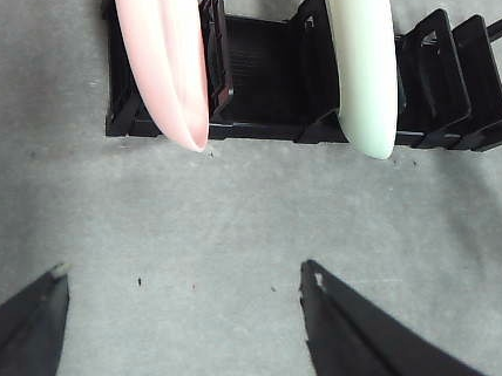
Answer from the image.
Depth-wise, along the approach, the rack seen at (270, 86) lies in front of the fingers by 35.9 cm.
To center on the rack seen at (270, 86), the arm must translate right.
